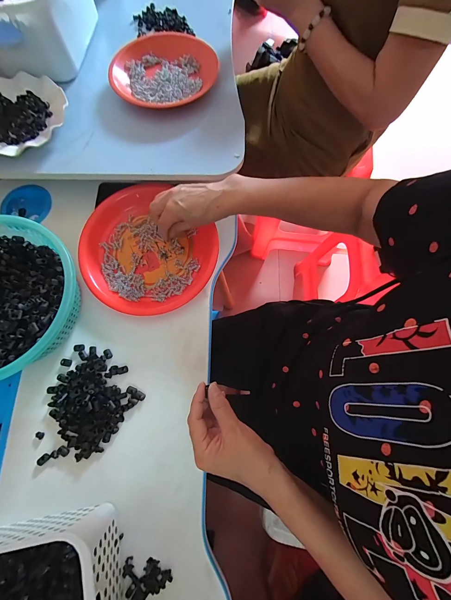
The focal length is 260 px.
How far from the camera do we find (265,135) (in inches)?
27.09

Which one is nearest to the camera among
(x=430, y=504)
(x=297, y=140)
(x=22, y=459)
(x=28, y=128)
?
(x=430, y=504)

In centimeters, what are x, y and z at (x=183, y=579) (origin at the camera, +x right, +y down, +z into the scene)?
(-5.5, 36.5, 34.4)

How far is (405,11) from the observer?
1.161 ft

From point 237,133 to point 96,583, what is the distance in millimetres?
628

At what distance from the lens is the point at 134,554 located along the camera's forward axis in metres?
0.354

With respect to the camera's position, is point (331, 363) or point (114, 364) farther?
point (114, 364)

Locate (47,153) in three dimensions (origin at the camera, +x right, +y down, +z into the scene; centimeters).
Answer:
(-30.1, -24.9, 44.8)

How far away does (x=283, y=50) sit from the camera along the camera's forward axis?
108.6cm

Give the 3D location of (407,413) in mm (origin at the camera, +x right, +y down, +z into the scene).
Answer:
(142, 89, 206)

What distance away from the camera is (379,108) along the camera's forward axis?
1.502 feet

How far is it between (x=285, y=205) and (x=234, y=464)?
1.096ft

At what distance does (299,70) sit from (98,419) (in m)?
0.741

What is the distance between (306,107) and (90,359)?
25.88 inches

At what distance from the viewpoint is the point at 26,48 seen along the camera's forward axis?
46.8cm

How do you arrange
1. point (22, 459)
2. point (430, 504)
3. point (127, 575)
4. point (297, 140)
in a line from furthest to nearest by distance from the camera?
point (297, 140) > point (22, 459) > point (127, 575) > point (430, 504)

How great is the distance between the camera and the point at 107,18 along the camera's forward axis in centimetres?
58.3

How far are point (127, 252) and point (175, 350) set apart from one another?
194 millimetres

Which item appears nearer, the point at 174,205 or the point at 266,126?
the point at 174,205

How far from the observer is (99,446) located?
15.17 inches

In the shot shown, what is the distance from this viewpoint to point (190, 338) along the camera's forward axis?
0.427 metres

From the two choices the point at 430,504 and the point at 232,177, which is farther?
the point at 232,177

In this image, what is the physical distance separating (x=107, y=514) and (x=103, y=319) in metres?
0.269
